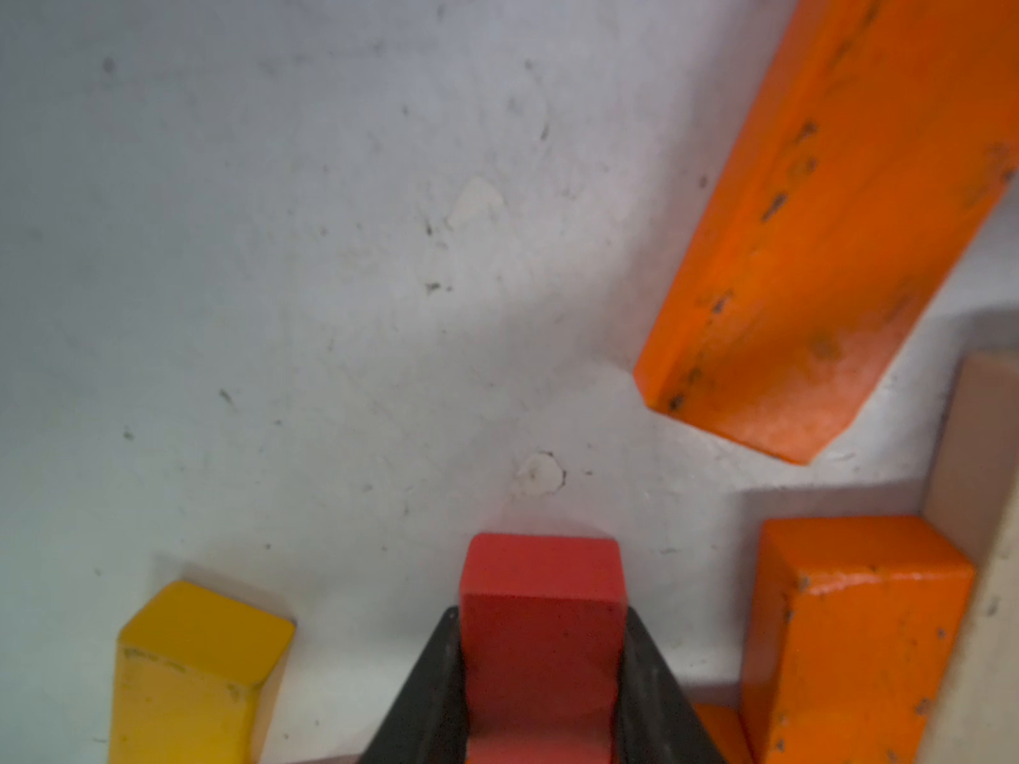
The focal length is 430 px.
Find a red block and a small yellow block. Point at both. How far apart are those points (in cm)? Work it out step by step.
Red block: pixel (541, 587), depth ≈ 7.7 cm
Small yellow block: pixel (202, 648), depth ≈ 8.8 cm
Difference across the image ≈ 7.2 cm
Depth difference = 8.8 - 7.7 = 1.1 cm
Total distance = √(difference across the image² + depth difference²) = √(7.2² + 1.1²) = 7.3 cm
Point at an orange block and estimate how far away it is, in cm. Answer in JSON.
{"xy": [860, 598], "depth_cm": 7.3}
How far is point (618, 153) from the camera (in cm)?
6.3
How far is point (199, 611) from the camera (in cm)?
9.3
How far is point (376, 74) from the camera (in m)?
0.06
